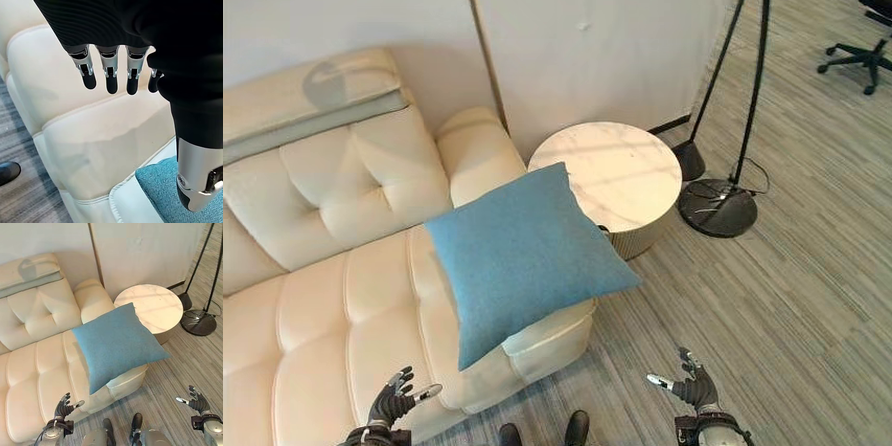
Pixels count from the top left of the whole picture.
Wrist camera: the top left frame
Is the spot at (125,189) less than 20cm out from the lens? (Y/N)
N
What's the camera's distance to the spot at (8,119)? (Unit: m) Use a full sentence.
Seen from the camera, the spot at (8,119) lies at a depth of 0.564m.
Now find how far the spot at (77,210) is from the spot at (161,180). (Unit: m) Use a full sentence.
In the real scene, the spot at (161,180) and the spot at (77,210) are separated by 0.198m, point to point.
